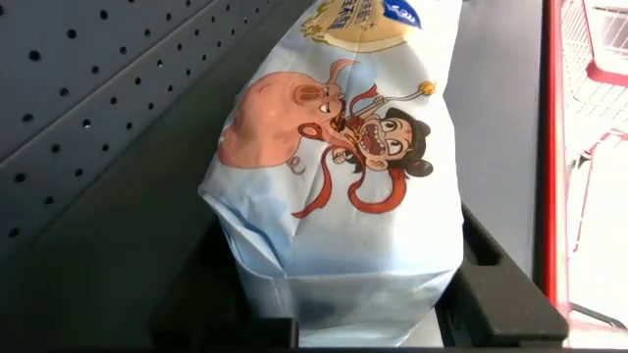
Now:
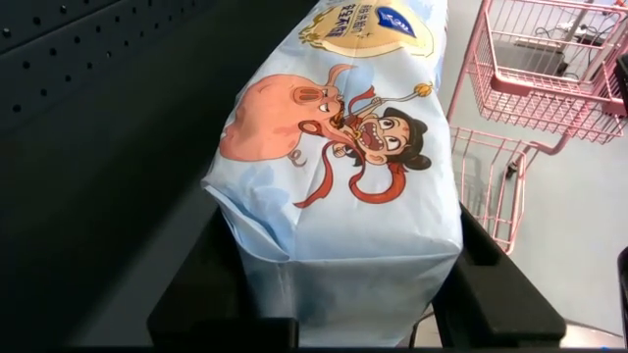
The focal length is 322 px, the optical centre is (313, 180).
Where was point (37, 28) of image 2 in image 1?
[122, 59]
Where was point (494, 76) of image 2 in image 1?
[592, 64]
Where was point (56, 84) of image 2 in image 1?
[140, 114]
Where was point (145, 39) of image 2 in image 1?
[222, 49]
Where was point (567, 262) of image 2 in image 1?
out of view
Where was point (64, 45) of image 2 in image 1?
[148, 71]
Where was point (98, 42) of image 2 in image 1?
[179, 61]
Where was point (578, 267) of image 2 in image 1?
out of view
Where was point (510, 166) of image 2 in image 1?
[582, 154]
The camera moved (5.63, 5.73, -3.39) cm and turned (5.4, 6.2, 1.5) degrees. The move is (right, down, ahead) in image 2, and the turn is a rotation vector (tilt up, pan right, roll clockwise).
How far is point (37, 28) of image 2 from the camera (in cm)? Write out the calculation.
Same point in image 1: (122, 59)
Lens distortion: small
With the camera's turn undone = (122, 59) rotated by (-5.4, -6.2, -1.5) degrees = (76, 91)
Shift in y = 91 - 28 = 63 px
Pixels from centre = 91 - 180 = -89 px
Depth = (focal length · move down - pixels from centre · move ahead) / shift = (322 · 5.73 - (-89) · (-3.39)) / 63 = (1845.06 - 301.71) / 63 = 1543.35 / 63 = 24.5 cm
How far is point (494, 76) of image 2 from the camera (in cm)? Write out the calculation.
Same point in image 1: (592, 64)
Lens distortion: small
With the camera's turn undone = (592, 64) rotated by (-5.4, -6.2, -1.5) degrees = (527, 99)
Shift in x = 527 - 494 = 33 px
Pixels from centre = 527 - 313 = 214 px
Depth = (focal length · move right - pixels from centre · move ahead) / shift = (322 · 5.63 - 214 · (-3.39)) / 33 = (1812.86 - (-725.46)) / 33 = 2538.32 / 33 = 76.9 cm
